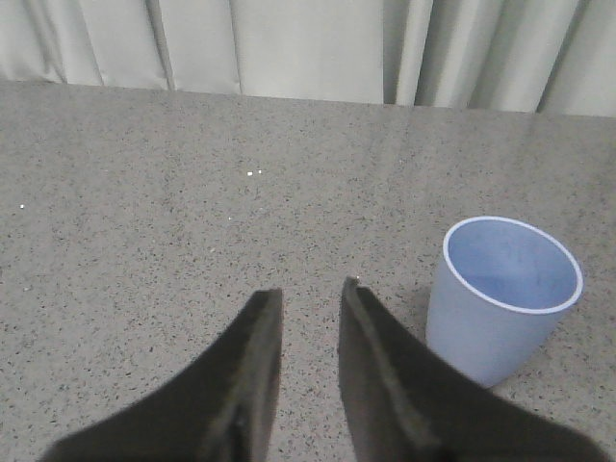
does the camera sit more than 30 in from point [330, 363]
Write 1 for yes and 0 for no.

0

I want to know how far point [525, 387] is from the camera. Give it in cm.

33.1 cm

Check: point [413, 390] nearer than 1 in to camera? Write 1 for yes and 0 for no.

0

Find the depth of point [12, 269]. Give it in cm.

38.6 cm

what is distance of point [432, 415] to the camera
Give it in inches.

2.6 in

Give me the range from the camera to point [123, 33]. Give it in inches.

22.8 in

